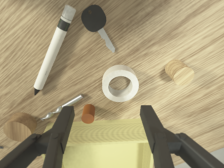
The camera is separated from the spot at pixel (79, 74) by 21 cm.
The vector from the cylinder located at (88, 114) to the key located at (97, 23) has a length of 12 cm.
Along the optical axis, the tray located at (107, 154) lies beyond the key located at (97, 23) by 11 cm.
The tray located at (107, 154) and the marker located at (54, 47) sit about 22 cm from each other.
From the lens, the spot at pixel (21, 132) is about 22 cm away.
Relative to the camera, the cylinder located at (88, 114) is deeper than the marker located at (54, 47) by 3 cm.
The spot at pixel (86, 146) has a depth from the camera of 27 cm.
Given the spot at pixel (38, 4) and the spot at pixel (95, 124), the farther one from the lens is the spot at pixel (95, 124).
